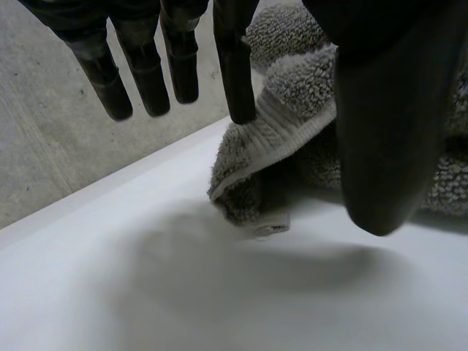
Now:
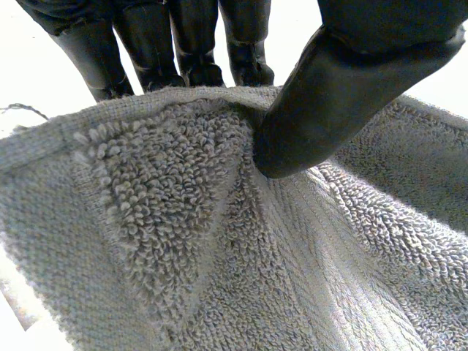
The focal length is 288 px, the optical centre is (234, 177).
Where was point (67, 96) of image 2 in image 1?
out of view
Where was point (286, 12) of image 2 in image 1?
out of view
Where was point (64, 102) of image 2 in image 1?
out of view
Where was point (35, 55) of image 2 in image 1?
out of view
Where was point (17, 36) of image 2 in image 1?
out of view
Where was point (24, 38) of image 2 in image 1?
out of view
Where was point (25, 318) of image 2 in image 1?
out of view
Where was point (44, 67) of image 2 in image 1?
out of view
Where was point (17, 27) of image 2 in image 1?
out of view
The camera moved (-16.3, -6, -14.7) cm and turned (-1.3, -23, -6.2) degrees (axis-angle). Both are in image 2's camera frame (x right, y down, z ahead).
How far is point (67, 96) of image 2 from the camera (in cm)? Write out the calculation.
Same point in image 1: out of view, so can't triangulate
Depth ~ 54.2 cm
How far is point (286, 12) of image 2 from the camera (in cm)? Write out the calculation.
Same point in image 1: out of view, so can't triangulate
Depth ~ 68.5 cm
